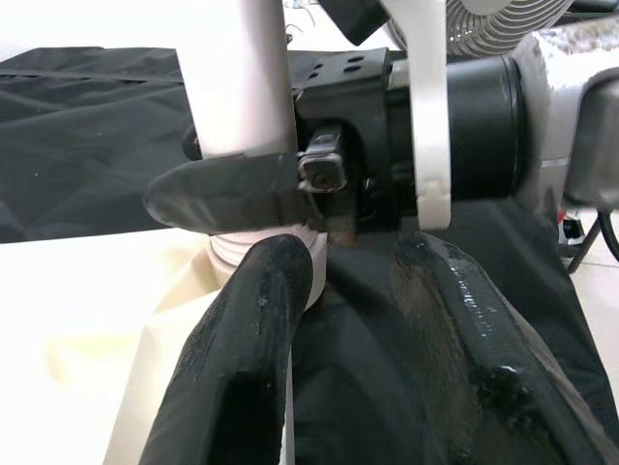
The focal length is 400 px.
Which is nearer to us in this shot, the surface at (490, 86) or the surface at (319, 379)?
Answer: the surface at (490, 86)
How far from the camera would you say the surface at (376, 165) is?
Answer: about 0.122 m
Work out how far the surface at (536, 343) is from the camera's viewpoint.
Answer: about 0.060 m
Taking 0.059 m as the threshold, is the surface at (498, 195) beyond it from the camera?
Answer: yep
